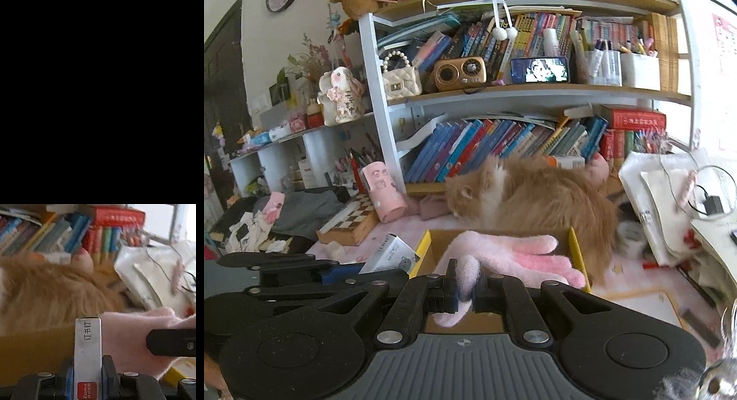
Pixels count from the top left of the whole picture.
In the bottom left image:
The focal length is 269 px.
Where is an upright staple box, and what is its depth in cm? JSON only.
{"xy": [88, 359], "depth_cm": 13.0}
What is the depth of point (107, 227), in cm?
88.2
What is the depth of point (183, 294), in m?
0.684
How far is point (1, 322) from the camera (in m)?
0.518
